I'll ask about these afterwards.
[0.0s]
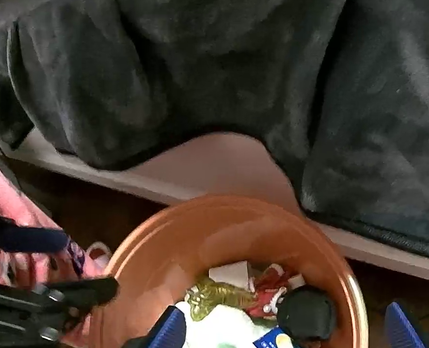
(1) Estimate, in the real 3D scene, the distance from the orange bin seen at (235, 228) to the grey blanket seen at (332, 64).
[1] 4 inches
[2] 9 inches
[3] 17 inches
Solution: [2] 9 inches
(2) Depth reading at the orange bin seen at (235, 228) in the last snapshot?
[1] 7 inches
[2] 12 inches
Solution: [2] 12 inches
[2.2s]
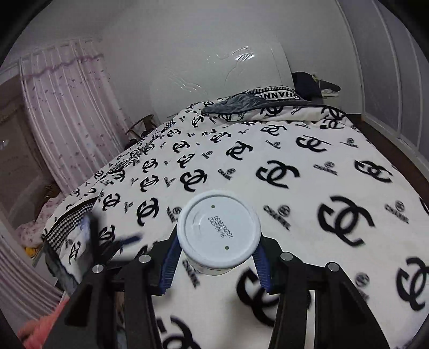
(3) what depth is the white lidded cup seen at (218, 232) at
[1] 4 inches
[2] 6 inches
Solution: [1] 4 inches
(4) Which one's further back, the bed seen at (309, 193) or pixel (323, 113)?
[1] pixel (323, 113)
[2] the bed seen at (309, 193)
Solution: [1] pixel (323, 113)
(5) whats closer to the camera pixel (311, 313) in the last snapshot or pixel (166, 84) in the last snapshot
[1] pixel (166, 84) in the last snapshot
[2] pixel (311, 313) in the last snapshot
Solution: [2] pixel (311, 313) in the last snapshot
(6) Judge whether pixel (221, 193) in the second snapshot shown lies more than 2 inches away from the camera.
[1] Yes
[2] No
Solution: [1] Yes
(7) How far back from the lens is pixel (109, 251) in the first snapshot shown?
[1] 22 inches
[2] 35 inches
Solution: [1] 22 inches
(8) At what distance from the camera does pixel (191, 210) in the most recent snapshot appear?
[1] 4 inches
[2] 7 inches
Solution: [1] 4 inches
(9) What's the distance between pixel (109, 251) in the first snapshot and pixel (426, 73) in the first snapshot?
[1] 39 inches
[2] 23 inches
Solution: [2] 23 inches
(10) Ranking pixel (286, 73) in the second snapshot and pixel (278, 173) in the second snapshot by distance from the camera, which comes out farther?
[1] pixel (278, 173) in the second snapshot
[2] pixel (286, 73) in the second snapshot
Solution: [2] pixel (286, 73) in the second snapshot
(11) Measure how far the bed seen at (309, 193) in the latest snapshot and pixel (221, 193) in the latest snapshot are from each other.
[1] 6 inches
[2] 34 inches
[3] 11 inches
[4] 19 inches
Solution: [3] 11 inches
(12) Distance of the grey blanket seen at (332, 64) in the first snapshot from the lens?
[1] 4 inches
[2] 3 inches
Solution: [1] 4 inches
